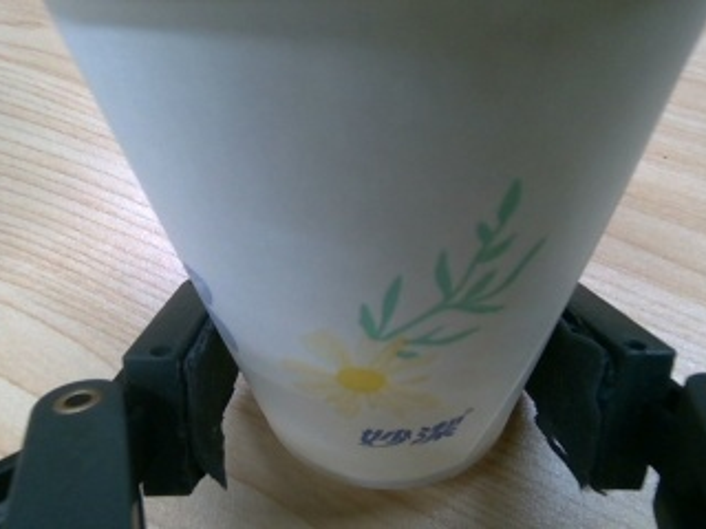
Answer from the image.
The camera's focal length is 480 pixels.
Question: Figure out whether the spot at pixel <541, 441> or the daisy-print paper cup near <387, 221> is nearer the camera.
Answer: The daisy-print paper cup near <387, 221>.

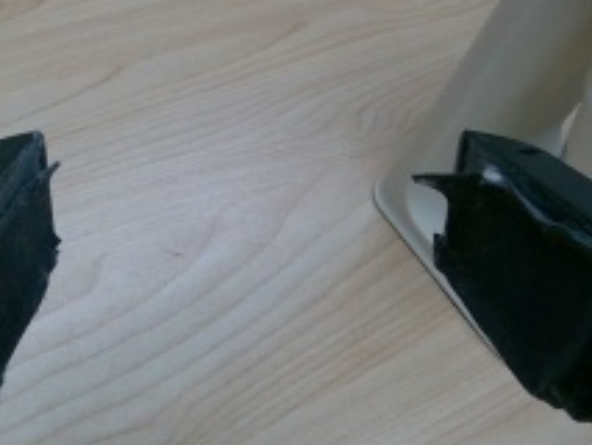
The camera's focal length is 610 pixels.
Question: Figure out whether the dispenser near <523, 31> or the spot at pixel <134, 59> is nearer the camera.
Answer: The dispenser near <523, 31>.

